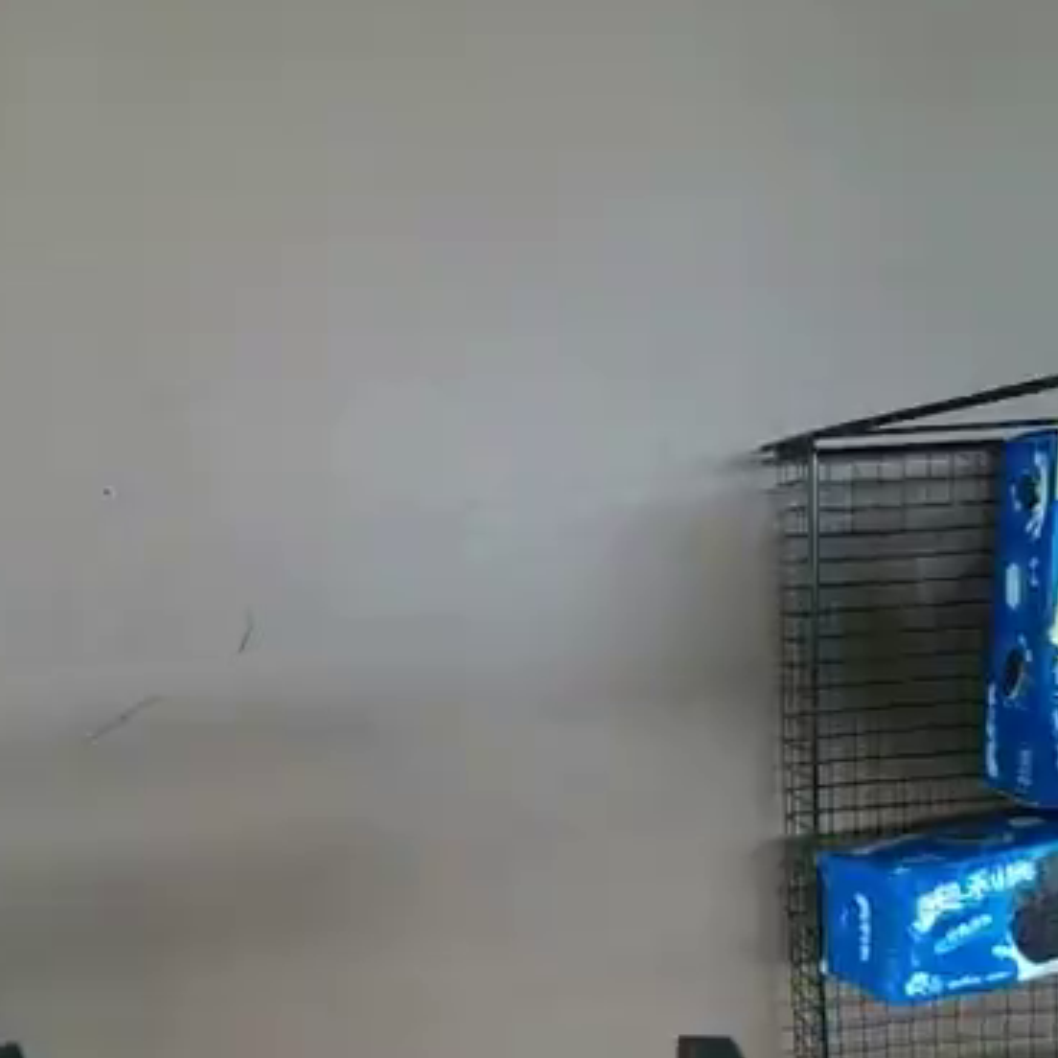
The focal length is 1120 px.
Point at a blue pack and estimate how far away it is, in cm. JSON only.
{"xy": [990, 901], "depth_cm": 47.4}
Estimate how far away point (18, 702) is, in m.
0.556
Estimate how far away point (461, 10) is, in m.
0.531
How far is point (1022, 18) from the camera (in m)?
0.537
